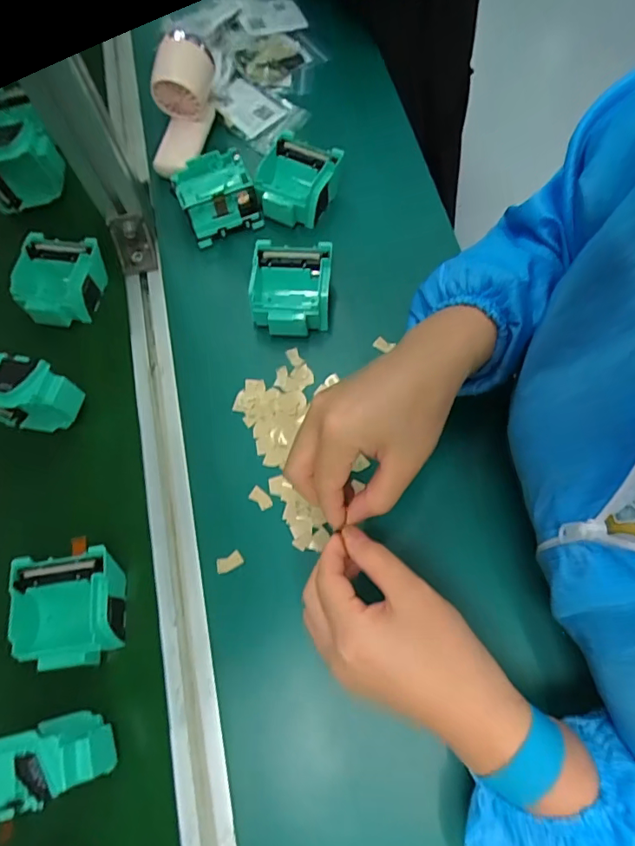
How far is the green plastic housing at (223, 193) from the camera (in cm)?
48.9
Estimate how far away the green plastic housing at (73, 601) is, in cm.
38.0
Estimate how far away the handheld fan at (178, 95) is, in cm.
50.1
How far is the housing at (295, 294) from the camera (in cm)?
46.0
